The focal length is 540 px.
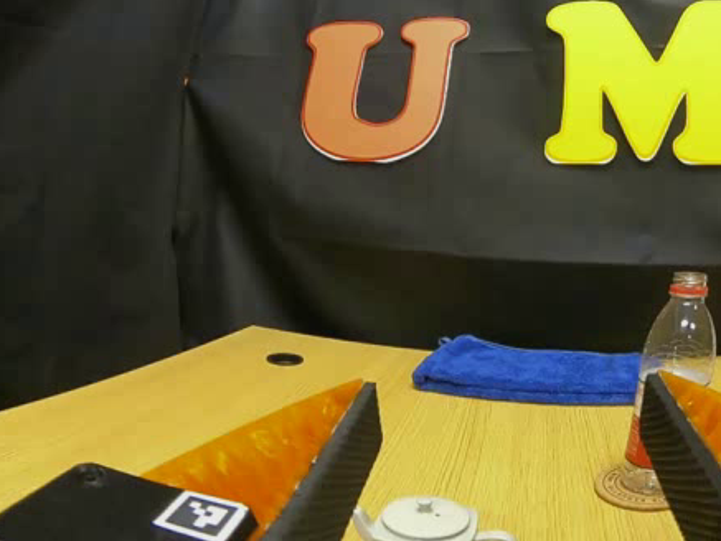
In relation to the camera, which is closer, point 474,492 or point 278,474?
point 278,474

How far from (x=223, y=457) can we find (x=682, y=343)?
0.320 meters

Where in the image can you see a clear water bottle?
(673,348)

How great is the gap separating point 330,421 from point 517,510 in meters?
0.313

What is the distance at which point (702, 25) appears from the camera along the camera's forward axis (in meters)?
0.553

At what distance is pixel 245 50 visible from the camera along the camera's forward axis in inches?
35.90

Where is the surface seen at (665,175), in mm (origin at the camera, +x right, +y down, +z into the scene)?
(421, -140, 624)

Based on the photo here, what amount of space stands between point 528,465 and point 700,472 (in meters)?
0.393

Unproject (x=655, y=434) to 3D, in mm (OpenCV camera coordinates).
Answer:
(75, 56, 122)

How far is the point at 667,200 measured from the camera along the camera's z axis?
627 millimetres

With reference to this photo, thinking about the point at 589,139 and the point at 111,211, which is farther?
the point at 111,211

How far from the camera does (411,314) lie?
2.715 feet

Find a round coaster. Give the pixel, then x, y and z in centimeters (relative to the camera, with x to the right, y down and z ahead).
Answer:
[624,495], at (19.1, 22.3, 35.4)

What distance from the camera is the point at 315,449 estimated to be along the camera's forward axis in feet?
0.399

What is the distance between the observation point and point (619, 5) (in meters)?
0.613

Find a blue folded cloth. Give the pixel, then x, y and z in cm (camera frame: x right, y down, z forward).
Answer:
[528, 370], at (20.4, 15.0, 63.3)

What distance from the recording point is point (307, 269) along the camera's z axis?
0.899m

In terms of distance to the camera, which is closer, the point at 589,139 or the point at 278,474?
the point at 278,474

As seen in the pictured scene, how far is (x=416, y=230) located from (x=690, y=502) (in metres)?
0.723

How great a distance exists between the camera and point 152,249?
937 mm
